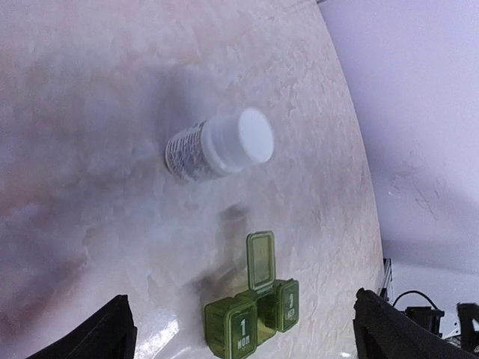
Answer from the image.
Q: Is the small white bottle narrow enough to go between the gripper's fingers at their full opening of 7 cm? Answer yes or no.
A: Yes.
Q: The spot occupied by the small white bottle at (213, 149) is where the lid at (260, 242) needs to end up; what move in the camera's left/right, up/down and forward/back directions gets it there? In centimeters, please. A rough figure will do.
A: Left by 3 cm / up by 6 cm / back by 5 cm.
